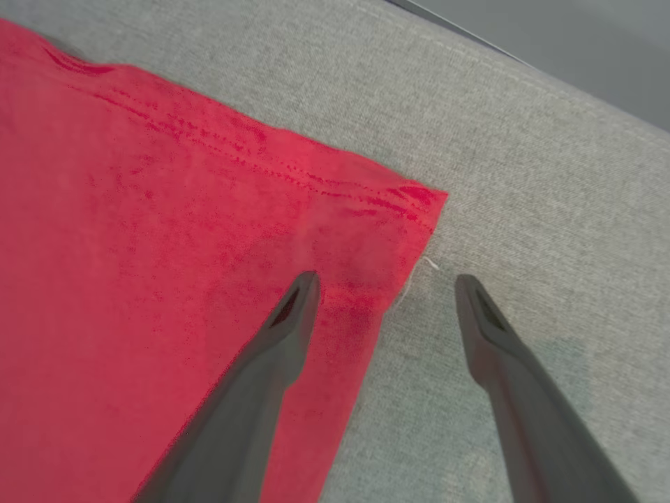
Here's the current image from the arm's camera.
Measure how far the surface at column 149, row 234 and the surface at column 617, row 202 are from each other. (in cm)
19.3
Tell me the distance from the viewpoint to the surface at column 338, row 348. (in cm)
13.7
does the surface at column 149, row 234 sit further than 6 cm away from the lens
yes
How far back from the lens is the surface at column 393, row 203 in cm?
13.1
depth from camera for the surface at column 467, row 439
(in cm)
13.5
At what distance from the camera does the surface at column 617, row 202 appear in cm?
13.6
